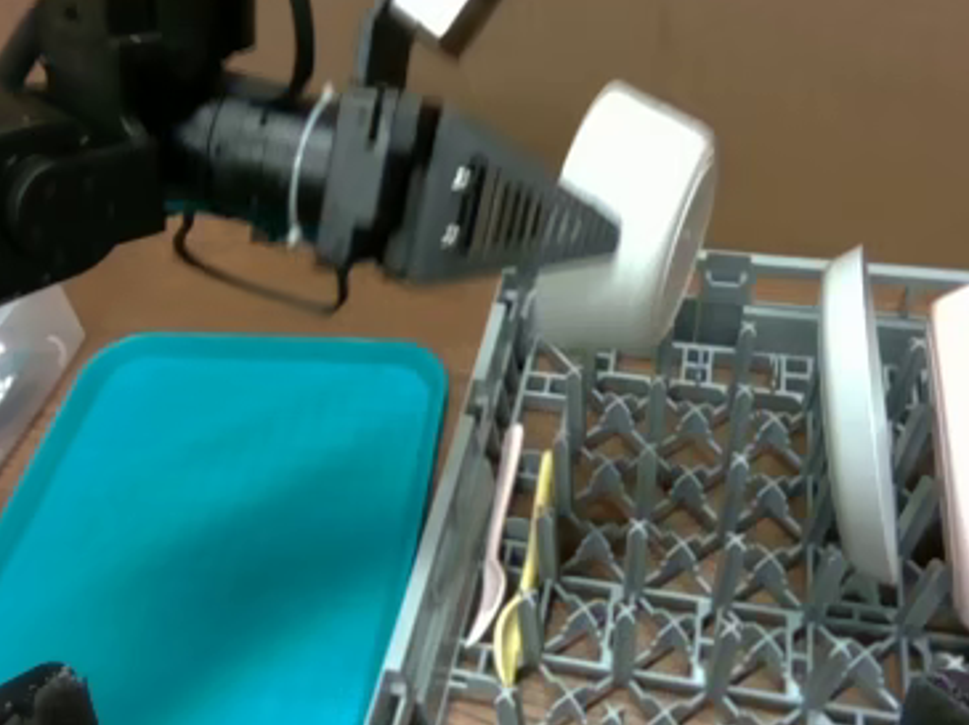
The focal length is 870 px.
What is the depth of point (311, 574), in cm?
57.0
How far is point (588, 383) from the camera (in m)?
0.618
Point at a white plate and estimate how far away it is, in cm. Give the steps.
Pixel: (853, 383)
Opposite edges: (836, 259), (874, 578)
Size in the image = sqrt((874 - 836)^2 + (578 - 259)^2) = 321 px
Physical size ≈ 15.7 cm
Distance from the camera = focal length * physical size / size in the image = 870 * 15.7 / 321 = 42.6 cm
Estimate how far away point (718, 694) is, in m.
0.483
